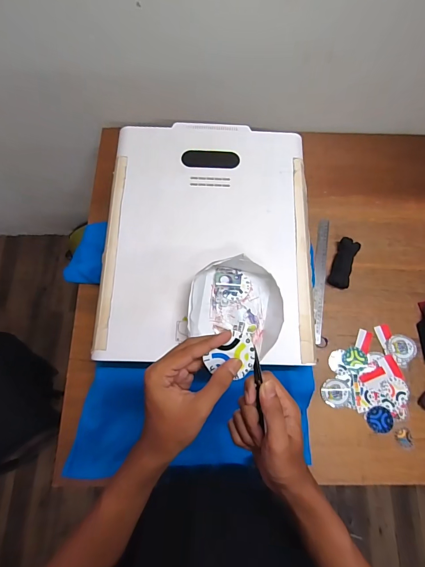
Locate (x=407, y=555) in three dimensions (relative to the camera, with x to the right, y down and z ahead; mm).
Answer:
(780, 1091, 1296)

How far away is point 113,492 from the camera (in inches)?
12.97

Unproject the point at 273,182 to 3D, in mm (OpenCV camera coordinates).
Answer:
(126, -210, 674)

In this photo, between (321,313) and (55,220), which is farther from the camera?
(55,220)

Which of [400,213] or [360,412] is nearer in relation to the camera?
[360,412]

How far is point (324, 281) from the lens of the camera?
79.8cm

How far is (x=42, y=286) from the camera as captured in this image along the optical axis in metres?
1.622

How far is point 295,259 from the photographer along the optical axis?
629 mm

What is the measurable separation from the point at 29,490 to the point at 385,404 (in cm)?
139.1

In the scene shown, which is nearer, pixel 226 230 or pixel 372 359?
pixel 226 230

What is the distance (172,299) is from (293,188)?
0.338 meters

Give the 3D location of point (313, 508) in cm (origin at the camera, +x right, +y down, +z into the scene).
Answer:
(10.9, 24.2, 34.9)

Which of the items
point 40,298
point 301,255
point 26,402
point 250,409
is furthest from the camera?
point 40,298

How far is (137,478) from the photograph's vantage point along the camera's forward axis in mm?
328

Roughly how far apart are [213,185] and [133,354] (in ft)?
1.228

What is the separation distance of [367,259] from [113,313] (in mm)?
628

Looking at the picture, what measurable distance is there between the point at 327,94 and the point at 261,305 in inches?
34.92

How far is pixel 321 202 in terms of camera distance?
873 mm

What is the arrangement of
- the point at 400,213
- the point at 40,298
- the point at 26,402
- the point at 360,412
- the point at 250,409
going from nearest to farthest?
the point at 250,409, the point at 360,412, the point at 400,213, the point at 26,402, the point at 40,298

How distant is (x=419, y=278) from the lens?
2.647 feet

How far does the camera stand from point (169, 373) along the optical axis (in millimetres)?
338

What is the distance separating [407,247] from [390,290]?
12.8cm

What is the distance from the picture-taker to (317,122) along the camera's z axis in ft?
3.790
